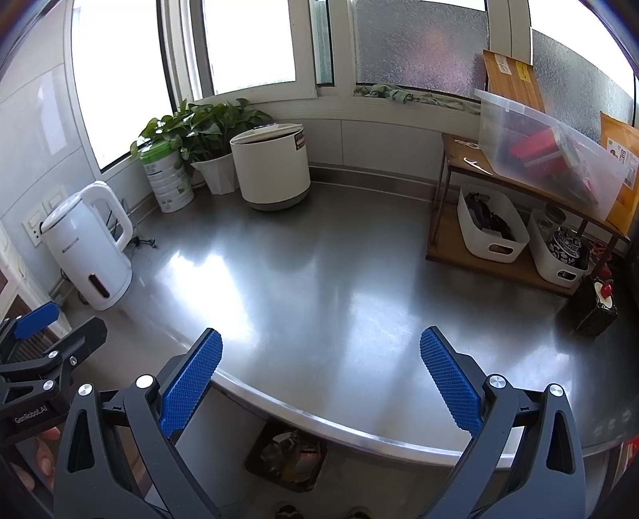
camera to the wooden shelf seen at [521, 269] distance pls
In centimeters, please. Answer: Approximately 38.4 centimeters.
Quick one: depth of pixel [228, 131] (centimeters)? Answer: Approximately 55.5 centimeters.
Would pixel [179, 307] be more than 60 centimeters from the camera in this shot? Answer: No.
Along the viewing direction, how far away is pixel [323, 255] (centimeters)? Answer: Approximately 46.6 centimeters.
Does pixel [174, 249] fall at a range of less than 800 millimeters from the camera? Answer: Yes.
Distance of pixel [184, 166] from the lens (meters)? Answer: Approximately 0.630 meters.
